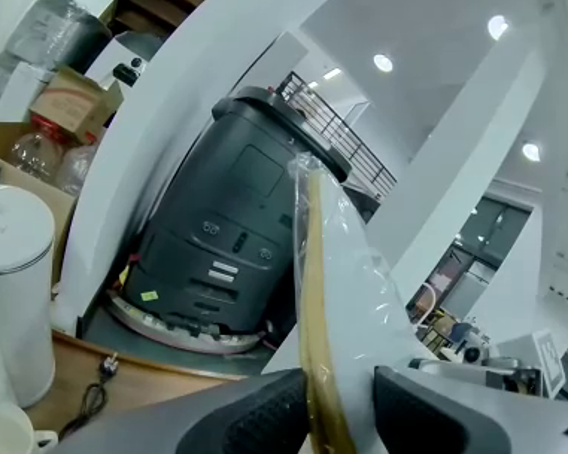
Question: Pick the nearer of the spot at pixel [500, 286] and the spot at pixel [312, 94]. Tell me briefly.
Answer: Closer: the spot at pixel [500, 286]

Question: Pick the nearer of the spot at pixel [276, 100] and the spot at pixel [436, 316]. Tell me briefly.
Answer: Closer: the spot at pixel [276, 100]

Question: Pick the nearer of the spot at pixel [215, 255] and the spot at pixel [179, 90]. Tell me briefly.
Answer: Closer: the spot at pixel [179, 90]

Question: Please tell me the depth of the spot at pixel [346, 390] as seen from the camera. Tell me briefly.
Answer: 0.090 meters.

